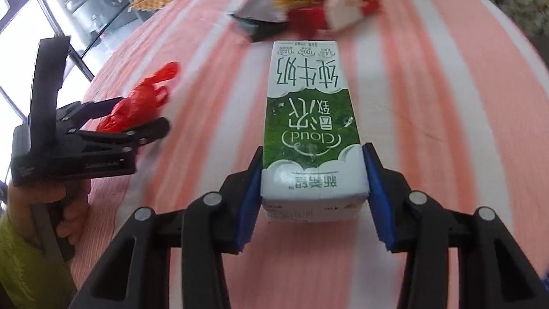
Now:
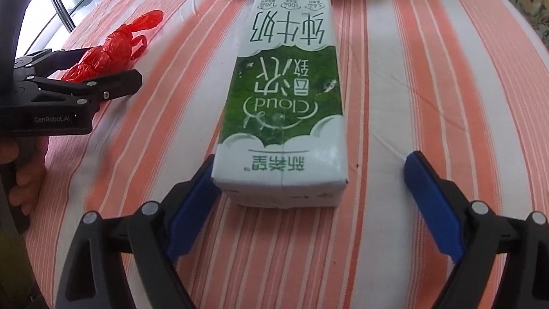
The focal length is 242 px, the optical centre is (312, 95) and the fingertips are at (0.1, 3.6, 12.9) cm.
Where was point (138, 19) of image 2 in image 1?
[158, 71]
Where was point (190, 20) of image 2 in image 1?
[204, 67]
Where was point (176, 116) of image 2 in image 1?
[205, 153]
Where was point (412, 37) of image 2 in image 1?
[396, 64]
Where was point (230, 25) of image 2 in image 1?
[239, 71]
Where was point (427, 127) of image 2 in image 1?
[409, 143]
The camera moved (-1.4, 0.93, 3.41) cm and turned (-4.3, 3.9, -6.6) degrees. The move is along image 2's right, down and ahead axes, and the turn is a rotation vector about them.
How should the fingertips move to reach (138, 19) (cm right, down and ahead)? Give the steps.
In image 1: (158, 71)
Lens distortion: too large to triangulate
Depth by eye: about 17.1 cm
Right of the camera: about -16.0 cm
Down from the camera: about -7.0 cm
Offset = (right, down, depth) - fingertips = (-16.0, -7.0, 17.1) - (0.1, 3.6, 12.9) = (-16.1, -10.6, 4.2) cm
Between the fingers? no
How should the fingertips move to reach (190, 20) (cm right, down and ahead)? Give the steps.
In image 1: (204, 67)
Lens distortion: too large to triangulate
Depth by eye: about 20.1 cm
Right of the camera: about -11.6 cm
Down from the camera: about -7.2 cm
Offset = (right, down, depth) - fingertips = (-11.6, -7.2, 20.1) - (0.1, 3.6, 12.9) = (-11.7, -10.8, 7.2) cm
Between the fingers? no
